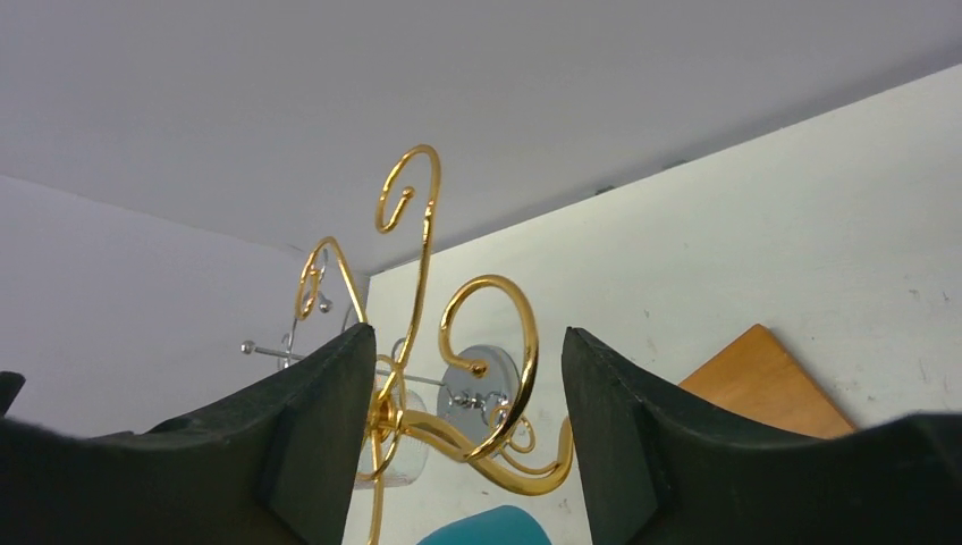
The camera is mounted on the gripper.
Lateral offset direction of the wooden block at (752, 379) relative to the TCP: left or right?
right
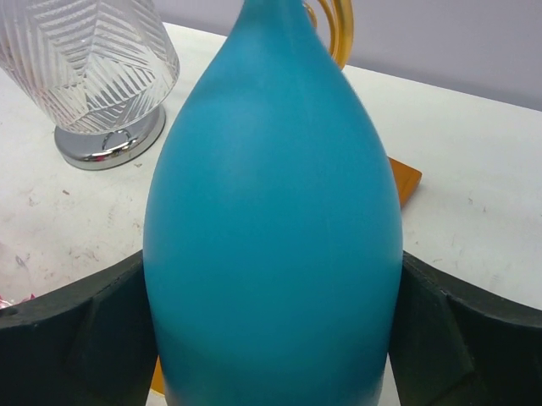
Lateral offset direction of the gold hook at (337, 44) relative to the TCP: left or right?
right
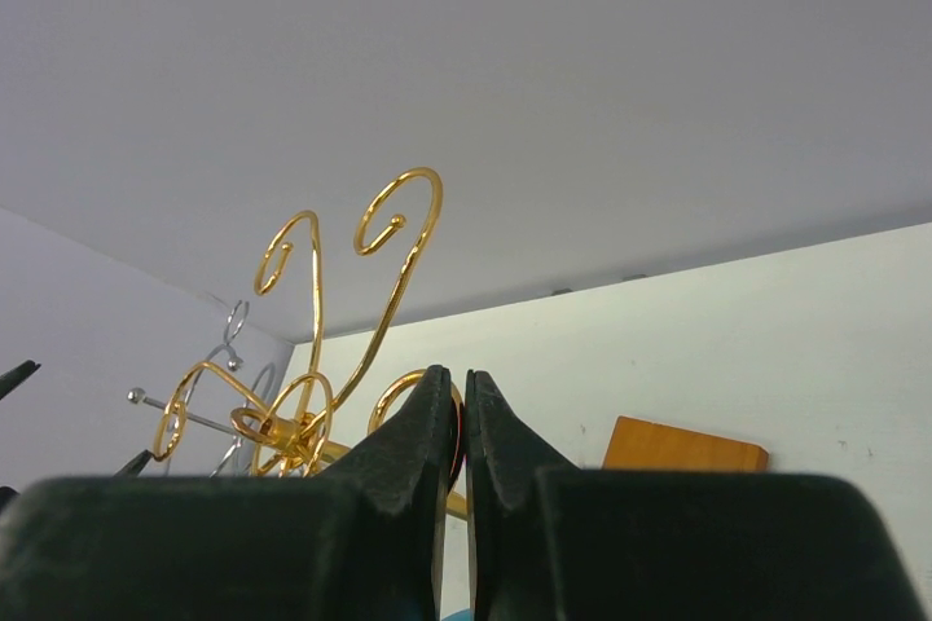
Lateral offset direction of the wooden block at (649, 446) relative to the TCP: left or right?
right
